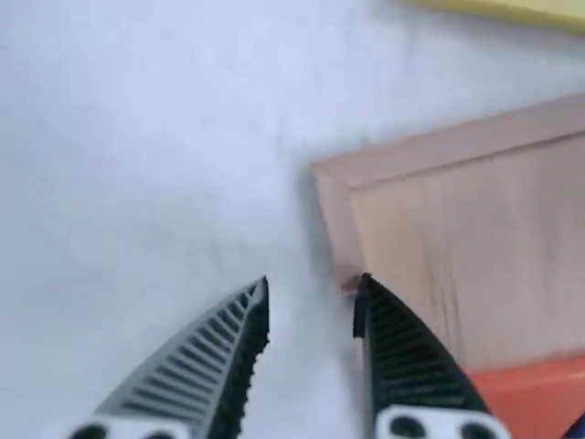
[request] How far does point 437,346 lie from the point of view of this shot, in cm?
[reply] 9.7
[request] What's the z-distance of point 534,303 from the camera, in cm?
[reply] 13.7
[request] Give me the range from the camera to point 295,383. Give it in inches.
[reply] 5.6
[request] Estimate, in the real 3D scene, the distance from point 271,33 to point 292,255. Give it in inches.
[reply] 2.7
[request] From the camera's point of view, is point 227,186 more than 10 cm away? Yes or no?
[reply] Yes.
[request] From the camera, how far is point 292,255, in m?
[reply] 0.134
